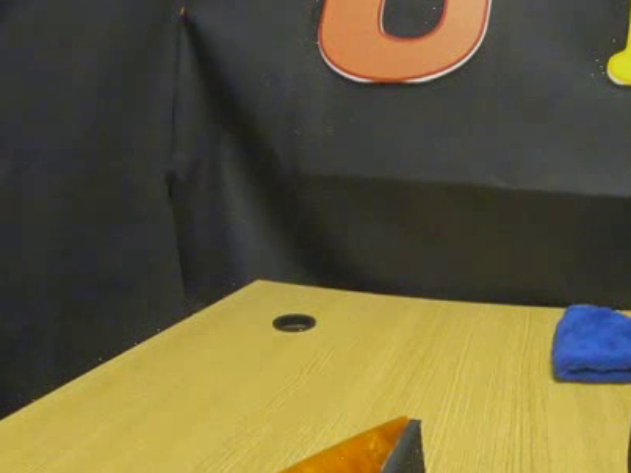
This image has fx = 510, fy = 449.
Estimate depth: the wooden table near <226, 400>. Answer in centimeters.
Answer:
~44 cm.
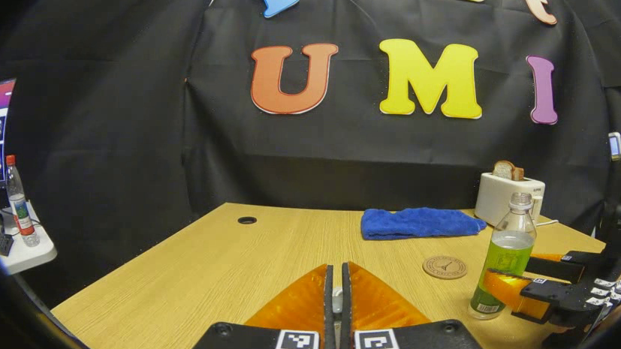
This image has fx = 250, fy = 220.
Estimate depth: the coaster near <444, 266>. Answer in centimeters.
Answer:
~36 cm.
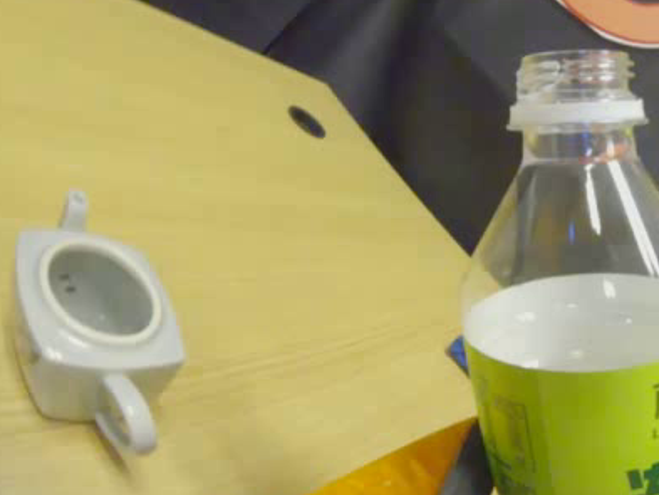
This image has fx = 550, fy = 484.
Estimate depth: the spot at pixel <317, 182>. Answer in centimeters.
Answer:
~59 cm.
